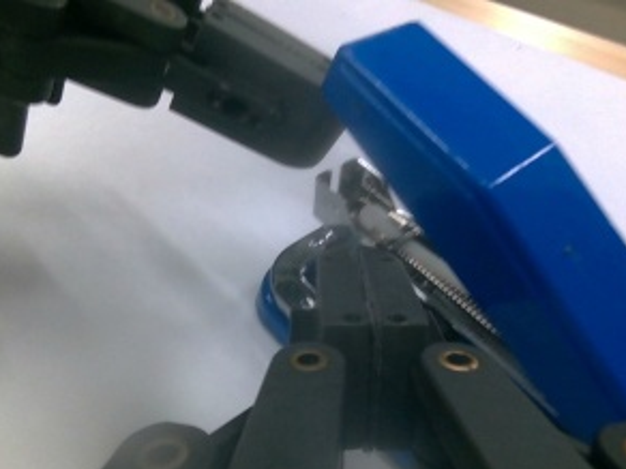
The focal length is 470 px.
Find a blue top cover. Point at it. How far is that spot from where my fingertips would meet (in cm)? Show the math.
Where the fingertips would meet: pixel (349, 283), depth ≈ 11.2 cm
Blue top cover: pixel (485, 180), depth ≈ 7.9 cm
Ahead = object depth - fingertip depth = 7.9 - 11.2 = -3.3 cm
Right of the fingertips ≈ 2.1 cm
Down from the fingertips ≈ -1.9 cm
Straight-line distance = sqrt(ahead^2 + right^2 + down^2) = sqrt((-3.3)^2 + 2.1^2 + (-1.9)^2) = 4.3 cm
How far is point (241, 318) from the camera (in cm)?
14.3
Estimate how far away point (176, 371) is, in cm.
13.0
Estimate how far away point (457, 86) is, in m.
0.09
